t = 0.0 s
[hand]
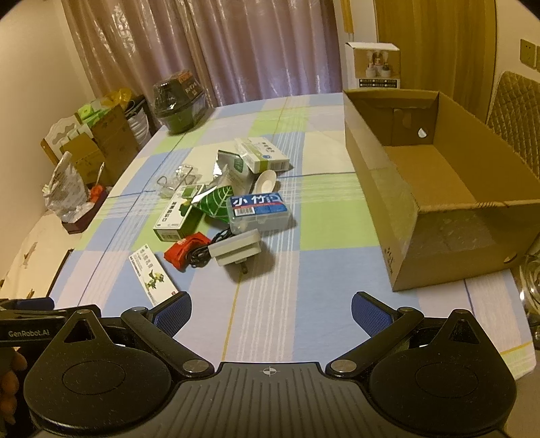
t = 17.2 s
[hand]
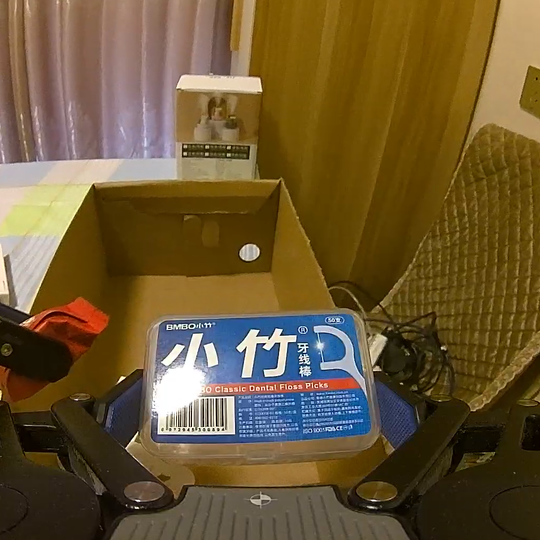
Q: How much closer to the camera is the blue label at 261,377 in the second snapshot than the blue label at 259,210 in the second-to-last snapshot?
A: 22.2 cm.
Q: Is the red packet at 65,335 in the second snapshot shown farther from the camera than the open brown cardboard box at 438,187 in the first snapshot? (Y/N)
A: N.
